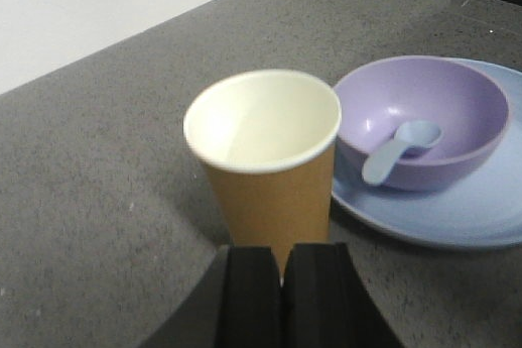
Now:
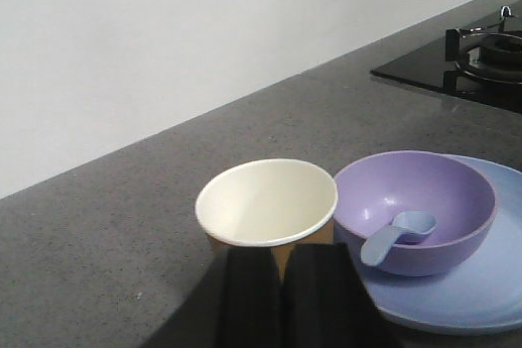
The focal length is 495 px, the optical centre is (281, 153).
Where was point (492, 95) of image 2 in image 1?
out of view
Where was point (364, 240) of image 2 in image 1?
[366, 156]
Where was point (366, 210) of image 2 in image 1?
[367, 120]
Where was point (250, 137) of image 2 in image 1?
[243, 37]
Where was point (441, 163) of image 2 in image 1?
[451, 69]
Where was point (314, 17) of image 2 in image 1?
out of view
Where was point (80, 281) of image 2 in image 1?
[69, 192]
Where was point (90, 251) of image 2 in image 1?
[78, 160]
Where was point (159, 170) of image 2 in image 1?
[147, 74]
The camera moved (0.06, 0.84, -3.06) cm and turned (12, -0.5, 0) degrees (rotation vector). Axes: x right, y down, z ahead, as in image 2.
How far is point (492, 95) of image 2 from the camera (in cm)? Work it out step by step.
Match in image 1: out of view, so can't triangulate
Depth by eye ~ 68.5 cm
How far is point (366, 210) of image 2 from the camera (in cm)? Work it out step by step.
Match in image 1: (367, 120)
Lens distortion: small
Corrected for the turn = (367, 120) rotated by (-12, 0.5, 0) degrees = (372, 224)
Shift in y = 224 - 210 = 14 px
Pixels from centre = 224 - 153 = 71 px
Depth = (focal length * move down - pixels from centre * move ahead) / shift = (495 * 0.84 - 71 * (-3.06)) / 14 = (415.8 - (-217.26)) / 14 = 633.06 / 14 = 45.2 cm
